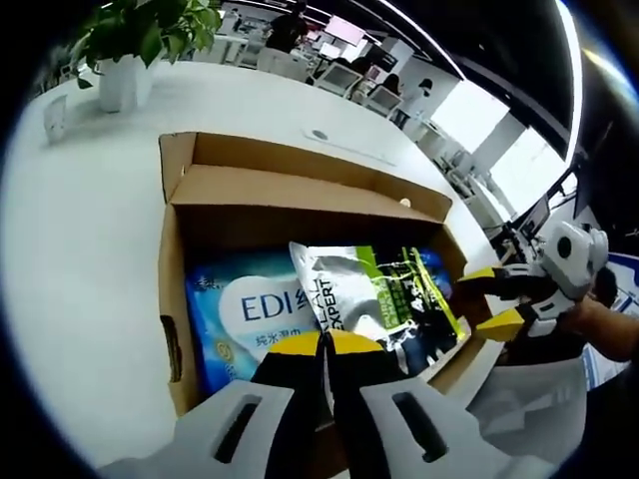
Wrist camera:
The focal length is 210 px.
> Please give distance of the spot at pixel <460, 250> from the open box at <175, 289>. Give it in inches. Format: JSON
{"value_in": 11.0}
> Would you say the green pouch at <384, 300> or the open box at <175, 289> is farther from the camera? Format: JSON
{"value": "green pouch"}
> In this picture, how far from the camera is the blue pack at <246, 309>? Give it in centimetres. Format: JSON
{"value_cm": 13.6}
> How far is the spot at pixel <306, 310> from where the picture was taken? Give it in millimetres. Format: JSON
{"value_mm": 153}
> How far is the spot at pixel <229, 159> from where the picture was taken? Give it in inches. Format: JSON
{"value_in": 8.8}
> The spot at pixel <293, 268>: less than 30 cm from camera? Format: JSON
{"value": true}
